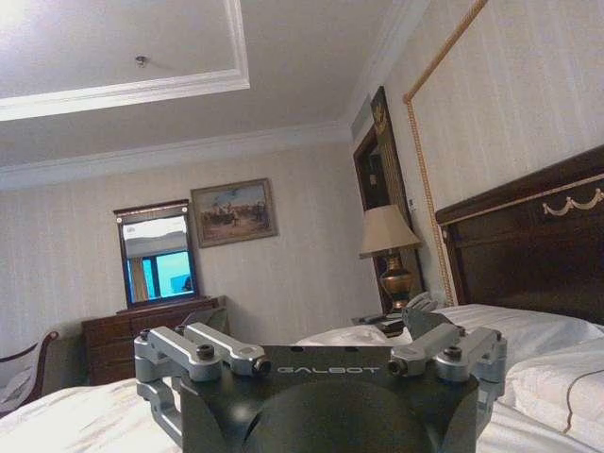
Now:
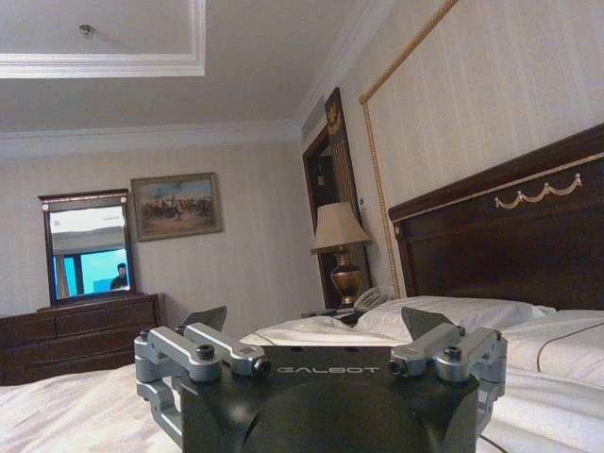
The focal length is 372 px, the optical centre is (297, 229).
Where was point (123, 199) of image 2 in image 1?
[184, 209]
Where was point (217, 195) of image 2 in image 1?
[270, 200]
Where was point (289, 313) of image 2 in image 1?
[343, 318]
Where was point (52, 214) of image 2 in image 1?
[125, 226]
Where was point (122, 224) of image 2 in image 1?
[184, 232]
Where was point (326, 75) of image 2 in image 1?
[370, 74]
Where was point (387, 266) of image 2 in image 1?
[438, 270]
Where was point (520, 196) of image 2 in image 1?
[570, 203]
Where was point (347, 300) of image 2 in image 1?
[398, 305]
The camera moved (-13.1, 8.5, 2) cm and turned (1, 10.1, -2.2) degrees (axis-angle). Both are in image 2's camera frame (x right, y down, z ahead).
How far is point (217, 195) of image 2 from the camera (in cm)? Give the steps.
Match in image 1: (270, 200)
Lens distortion: small
With the camera's turn undone = (270, 200) rotated by (-1, -10.1, 2.2) degrees = (204, 203)
Shift in x = 204 − 217 = -13 px
Pixels from centre = 204 − 297 = -93 px
Depth = (focal length × move right − pixels from centre × move ahead) ÷ shift = (372 × (-13.1) − (-93) × 2) ÷ (-13) = (-4873.2 − (-186)) ÷ (-13) = -4687.2 ÷ (-13) = 360.6 cm
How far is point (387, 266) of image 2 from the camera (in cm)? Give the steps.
Match in image 1: (438, 270)
Lens distortion: small
With the camera's turn undone = (438, 270) rotated by (-1, -10.1, 2.2) degrees = (366, 278)
Shift in x = 366 − 387 = -21 px
Pixels from centre = 366 − 297 = 69 px
Depth = (focal length × move right − pixels from centre × move ahead) ÷ shift = (372 × (-13.1) − 69 × 2) ÷ (-21) = (-4873.2 − 138) ÷ (-21) = -5011.2 ÷ (-21) = 238.6 cm
